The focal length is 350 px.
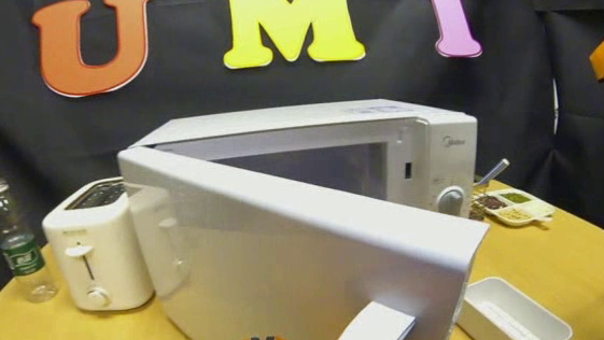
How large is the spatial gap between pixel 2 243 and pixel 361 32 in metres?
0.906

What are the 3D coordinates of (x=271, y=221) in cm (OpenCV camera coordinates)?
(-1.5, 2.8, 16.6)

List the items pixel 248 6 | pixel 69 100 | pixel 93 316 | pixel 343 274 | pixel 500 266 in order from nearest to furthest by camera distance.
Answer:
1. pixel 343 274
2. pixel 93 316
3. pixel 500 266
4. pixel 69 100
5. pixel 248 6

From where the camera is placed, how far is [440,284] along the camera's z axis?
0.112m

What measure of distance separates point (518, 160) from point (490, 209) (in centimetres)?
36.5

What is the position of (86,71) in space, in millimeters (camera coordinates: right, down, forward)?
(-482, -266, 645)

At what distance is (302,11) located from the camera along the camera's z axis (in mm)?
770

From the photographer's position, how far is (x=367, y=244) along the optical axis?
0.428 ft

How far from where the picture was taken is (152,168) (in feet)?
0.834

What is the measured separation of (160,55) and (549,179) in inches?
44.24

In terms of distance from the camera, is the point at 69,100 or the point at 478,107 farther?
the point at 478,107

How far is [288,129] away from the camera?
36.3cm

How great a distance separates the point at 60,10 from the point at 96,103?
29.8cm

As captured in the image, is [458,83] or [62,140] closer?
[62,140]

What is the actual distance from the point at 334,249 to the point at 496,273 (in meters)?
0.422

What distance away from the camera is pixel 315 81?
2.680 ft

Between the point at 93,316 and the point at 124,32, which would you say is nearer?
the point at 93,316

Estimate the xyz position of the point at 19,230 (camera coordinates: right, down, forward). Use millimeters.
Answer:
(-399, 92, 361)

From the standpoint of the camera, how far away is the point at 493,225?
0.583m

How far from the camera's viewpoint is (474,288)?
0.363m

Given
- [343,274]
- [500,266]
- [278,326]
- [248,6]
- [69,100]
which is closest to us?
[343,274]

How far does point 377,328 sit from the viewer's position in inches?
4.74

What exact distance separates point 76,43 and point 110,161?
336mm
